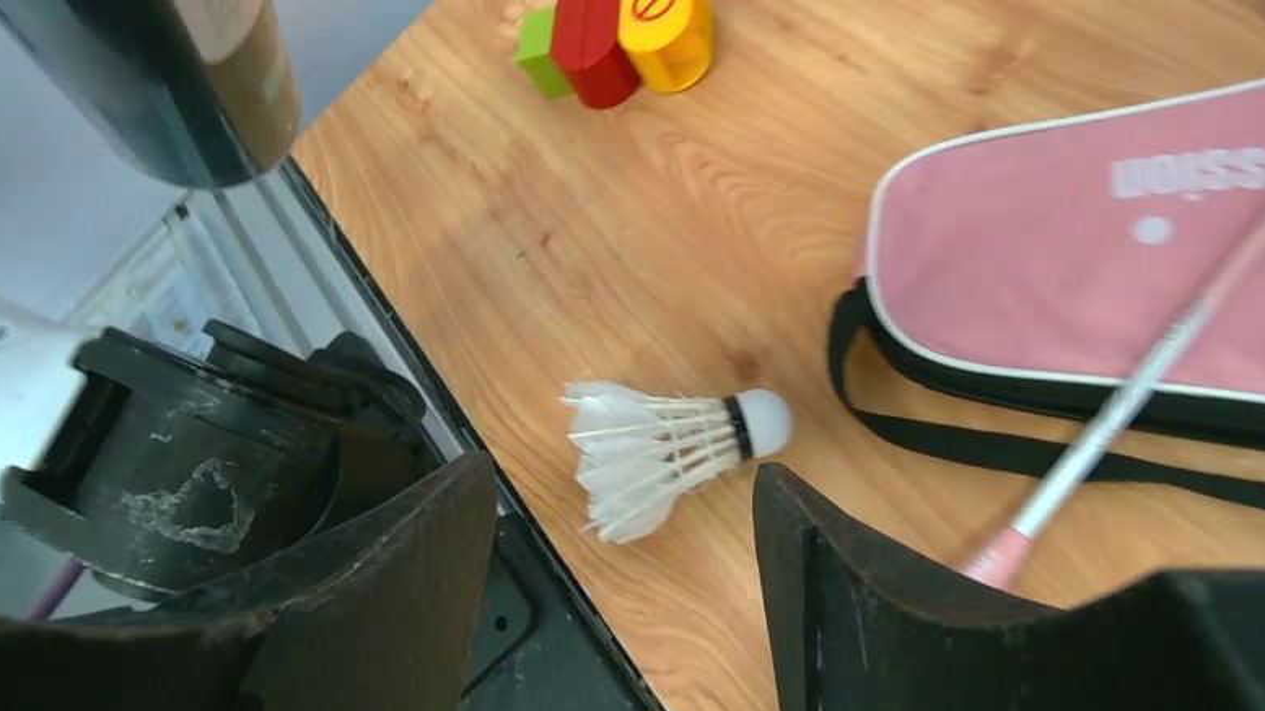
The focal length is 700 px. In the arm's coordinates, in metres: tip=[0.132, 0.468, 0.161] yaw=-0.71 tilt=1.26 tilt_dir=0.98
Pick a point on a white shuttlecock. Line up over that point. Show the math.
White shuttlecock: pixel (666, 448)
Going straight down, the gripper lands at: (768, 551)
Offset right in the picture ~ -0.027 m
Offset up in the picture ~ 0.033 m
Picture right, in the arm's axes = (cos(yaw), sin(yaw)) = (cos(-0.71), sin(-0.71)) = (0.758, -0.652)
Picture up, in the arm's axes = (-sin(yaw), cos(yaw)) = (0.652, 0.758)
Move = offset right * picture right + offset up * picture up = -0.027 * (0.758, -0.652) + 0.033 * (0.652, 0.758) = (0.001, 0.043) m
Target = tip + move = (0.132, 0.468) + (0.001, 0.043) = (0.133, 0.511) m
Distance to move = sqrt(0.001**2 + 0.043**2) = 0.043 m
Lined up before the move (within 0.02 m)? 0.043 >= 0.02, so no
